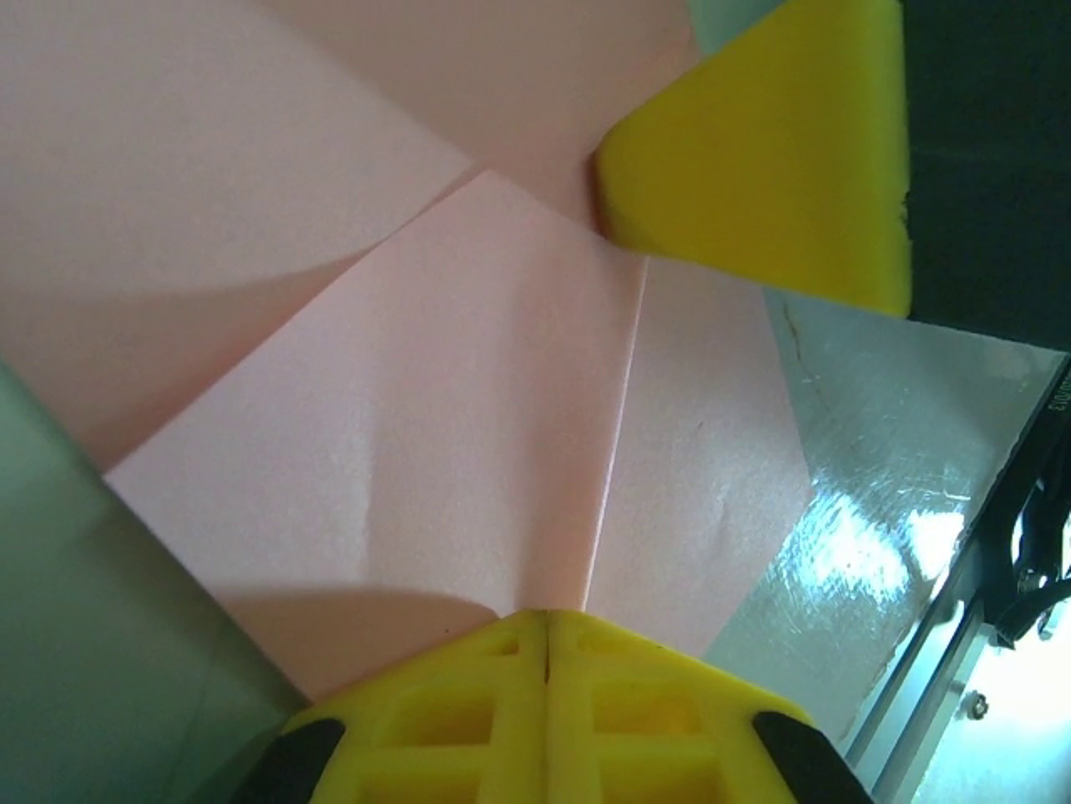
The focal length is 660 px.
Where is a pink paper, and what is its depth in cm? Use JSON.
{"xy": [410, 443], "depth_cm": 7.7}
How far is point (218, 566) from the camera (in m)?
0.064
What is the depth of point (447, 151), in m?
0.074
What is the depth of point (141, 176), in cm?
5.6
